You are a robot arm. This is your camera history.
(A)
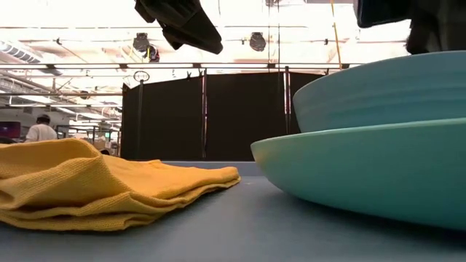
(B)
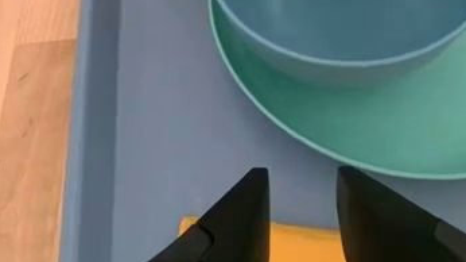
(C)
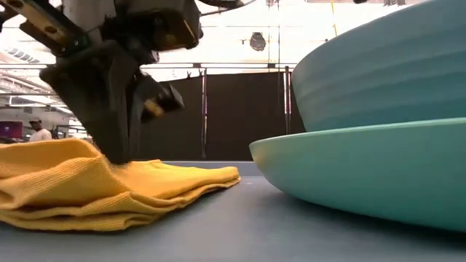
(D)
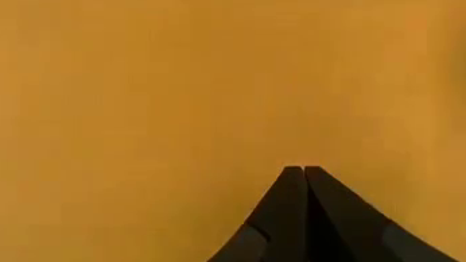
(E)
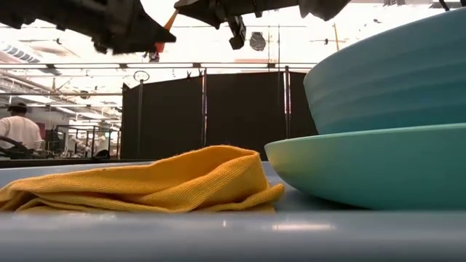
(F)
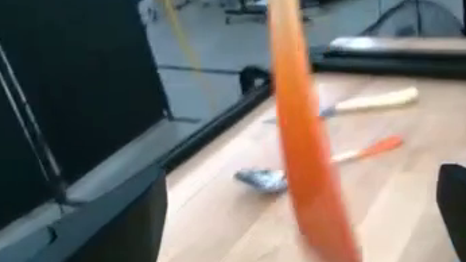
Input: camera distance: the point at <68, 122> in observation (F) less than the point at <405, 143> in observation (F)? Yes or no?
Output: No
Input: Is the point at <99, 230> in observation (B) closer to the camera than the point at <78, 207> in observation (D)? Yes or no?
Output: No
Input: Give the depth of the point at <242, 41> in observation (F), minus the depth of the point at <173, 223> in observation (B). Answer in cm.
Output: 374.0 centimeters
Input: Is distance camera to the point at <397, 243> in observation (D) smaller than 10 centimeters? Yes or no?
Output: Yes
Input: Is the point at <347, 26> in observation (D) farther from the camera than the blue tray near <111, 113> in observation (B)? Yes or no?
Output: No
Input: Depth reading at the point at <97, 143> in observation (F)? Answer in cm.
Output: 242.7 centimeters
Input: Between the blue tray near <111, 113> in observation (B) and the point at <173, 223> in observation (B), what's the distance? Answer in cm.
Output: 8.2 centimeters
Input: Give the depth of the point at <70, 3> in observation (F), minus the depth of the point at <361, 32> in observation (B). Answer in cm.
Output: 194.4 centimeters
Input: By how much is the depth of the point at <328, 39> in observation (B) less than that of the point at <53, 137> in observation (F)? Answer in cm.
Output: 194.7 centimeters
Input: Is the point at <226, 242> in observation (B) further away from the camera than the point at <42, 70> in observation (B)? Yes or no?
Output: No
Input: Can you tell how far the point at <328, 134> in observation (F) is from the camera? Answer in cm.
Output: 57.3 centimeters
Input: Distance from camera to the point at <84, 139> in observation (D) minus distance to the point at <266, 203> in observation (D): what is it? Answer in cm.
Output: 3.0 centimeters
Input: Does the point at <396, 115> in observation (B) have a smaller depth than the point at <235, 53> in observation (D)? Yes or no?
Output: No
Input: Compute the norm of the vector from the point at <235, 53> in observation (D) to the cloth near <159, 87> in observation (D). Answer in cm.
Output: 2.2 centimeters
